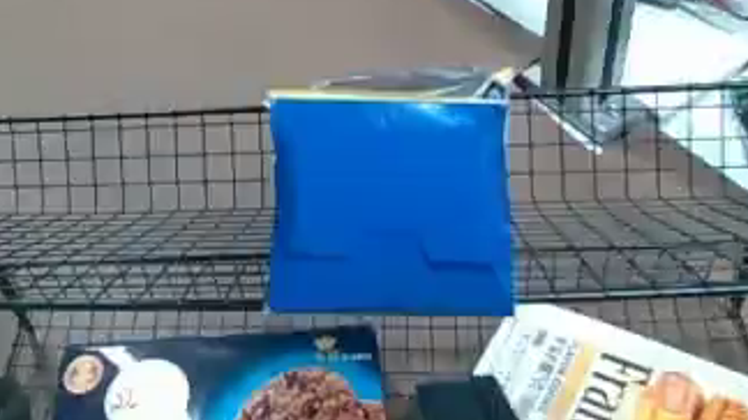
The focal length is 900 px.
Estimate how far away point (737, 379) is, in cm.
39.7
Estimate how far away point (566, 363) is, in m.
0.419
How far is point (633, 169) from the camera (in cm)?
55.8
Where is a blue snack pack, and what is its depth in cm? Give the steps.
Position in the image: (391, 169)
Edges: (278, 193), (506, 193)
Size in pixels = 506 - 278 = 228 px
Physical size ≈ 5.3 cm
Distance = focal length · physical size / size in pixels = 900 · 5.3 / 228 = 20.9 cm
